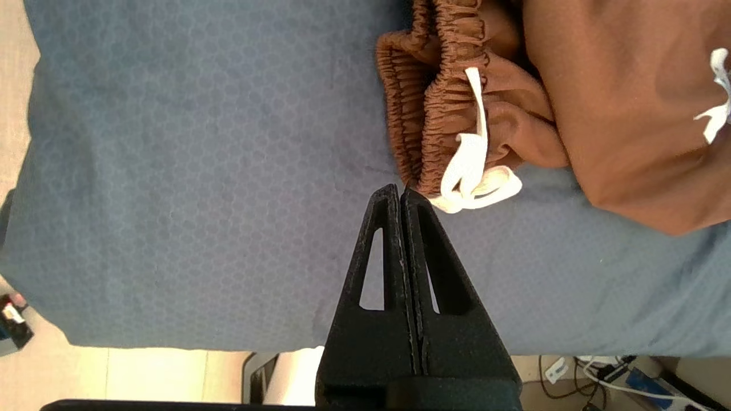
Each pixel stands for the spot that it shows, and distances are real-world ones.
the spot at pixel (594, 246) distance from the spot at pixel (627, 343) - 0.167 metres
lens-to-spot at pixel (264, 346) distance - 0.279 metres
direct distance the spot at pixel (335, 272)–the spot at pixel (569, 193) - 0.201 metres
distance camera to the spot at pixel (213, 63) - 0.196 metres
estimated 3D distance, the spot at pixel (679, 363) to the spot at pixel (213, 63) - 1.553 metres
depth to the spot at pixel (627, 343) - 0.410 metres
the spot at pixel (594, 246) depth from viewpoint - 0.330 metres
